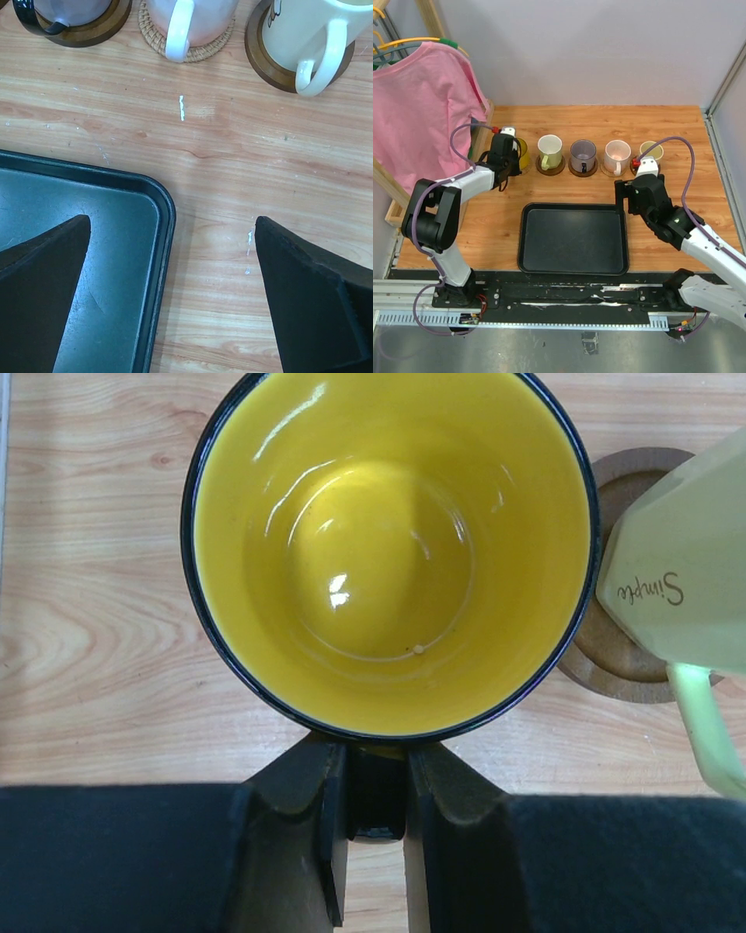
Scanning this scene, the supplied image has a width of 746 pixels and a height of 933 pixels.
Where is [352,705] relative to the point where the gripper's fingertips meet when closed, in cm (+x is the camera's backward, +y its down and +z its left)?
(4.0, -0.7, 0.6)

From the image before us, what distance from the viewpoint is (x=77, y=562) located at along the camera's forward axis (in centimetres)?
18.6

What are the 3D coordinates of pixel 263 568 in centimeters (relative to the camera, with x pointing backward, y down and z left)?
(-11.8, -2.3, 3.0)

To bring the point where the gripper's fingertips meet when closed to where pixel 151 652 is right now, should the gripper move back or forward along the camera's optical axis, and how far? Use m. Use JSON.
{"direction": "forward", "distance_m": 0.040}

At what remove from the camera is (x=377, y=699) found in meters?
0.113

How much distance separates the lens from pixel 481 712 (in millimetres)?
98

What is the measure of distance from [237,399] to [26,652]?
158mm

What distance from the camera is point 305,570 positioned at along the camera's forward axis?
129 mm

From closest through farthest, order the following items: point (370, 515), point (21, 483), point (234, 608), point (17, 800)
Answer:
point (17, 800) < point (234, 608) < point (370, 515) < point (21, 483)

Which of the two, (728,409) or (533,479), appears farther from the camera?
(728,409)

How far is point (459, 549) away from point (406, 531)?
0.053ft

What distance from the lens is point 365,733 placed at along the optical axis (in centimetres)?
9.9

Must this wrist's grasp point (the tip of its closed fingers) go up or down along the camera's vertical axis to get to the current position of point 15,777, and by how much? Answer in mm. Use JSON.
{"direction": "down", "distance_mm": 32}

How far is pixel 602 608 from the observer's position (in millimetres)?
195

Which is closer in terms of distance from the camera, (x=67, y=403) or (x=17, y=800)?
(x=17, y=800)

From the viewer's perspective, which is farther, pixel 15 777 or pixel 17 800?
pixel 15 777

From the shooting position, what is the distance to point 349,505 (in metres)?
0.129

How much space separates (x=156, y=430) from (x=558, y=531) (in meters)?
0.170

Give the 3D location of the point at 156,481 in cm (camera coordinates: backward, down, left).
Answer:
(-18.7, -7.3, 9.3)

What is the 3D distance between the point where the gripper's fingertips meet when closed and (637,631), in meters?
0.097

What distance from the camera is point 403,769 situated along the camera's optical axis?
0.104 meters

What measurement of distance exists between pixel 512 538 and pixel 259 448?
0.066 metres

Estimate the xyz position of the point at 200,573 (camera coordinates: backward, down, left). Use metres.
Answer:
(-0.093, -0.017, 0.037)

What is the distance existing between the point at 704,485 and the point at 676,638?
4.5 cm

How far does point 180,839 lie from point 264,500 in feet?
0.321

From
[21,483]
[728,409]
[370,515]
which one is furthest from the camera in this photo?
[728,409]

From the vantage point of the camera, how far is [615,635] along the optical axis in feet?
0.640
